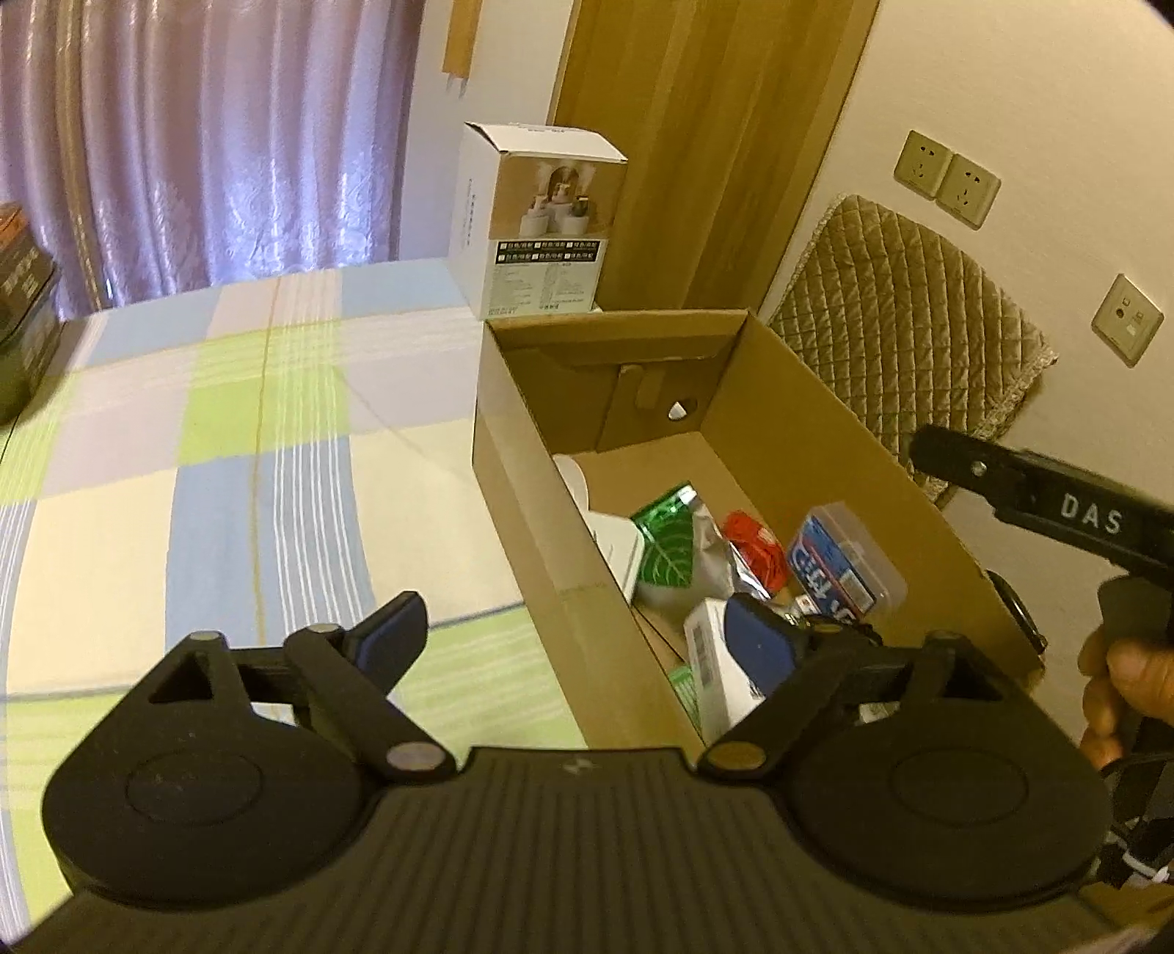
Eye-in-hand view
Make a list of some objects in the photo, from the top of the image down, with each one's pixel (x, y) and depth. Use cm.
- wall socket: [923, 163], 60.3 cm
- wall socket: [968, 190], 55.4 cm
- small white box: [535, 207], 46.9 cm
- quilted beige chair cover: [905, 326], 66.4 cm
- open cardboard box: [647, 404], 42.3 cm
- red plastic package: [756, 543], 38.0 cm
- clear plastic container: [834, 558], 31.5 cm
- green foil packet: [687, 561], 33.1 cm
- small white box: [725, 695], 22.9 cm

